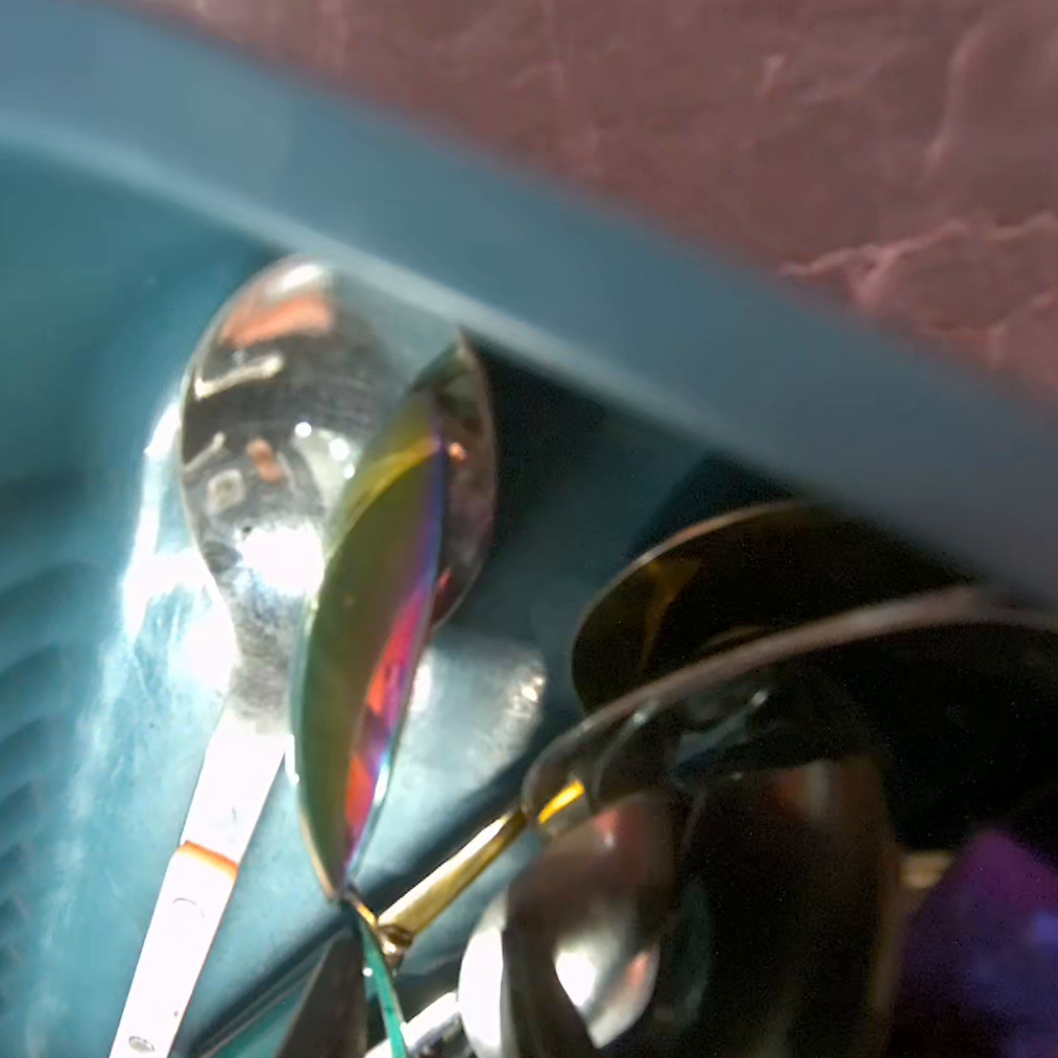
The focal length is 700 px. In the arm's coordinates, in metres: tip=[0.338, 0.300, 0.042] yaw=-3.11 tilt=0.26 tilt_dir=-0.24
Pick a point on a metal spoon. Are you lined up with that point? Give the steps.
Metal spoon: pixel (279, 447)
Going straight down, the gripper lands at: (463, 872)
Error right in the picture ≈ -0.024 m
Error up in the picture ≈ 0.064 m
Picture right, in the arm's axes = (cos(yaw), sin(yaw)) = (cos(-3.11), sin(-3.11)) = (-1.000, -0.032)
Picture up, in the arm's axes = (-sin(yaw), cos(yaw)) = (0.032, -1.000)
Move = error right × picture right + error up × picture up = -0.024 × (-1.000, -0.032) + 0.064 × (0.032, -1.000) = (0.026, -0.063) m
Goal = tip + move = (0.338, 0.300) + (0.026, -0.063) = (0.364, 0.237) m
Distance to move = √(0.026² + (-0.063)²) = 0.068 m
Lined up (within 0.02 m)? 0.068 ≥ 0.02, so no
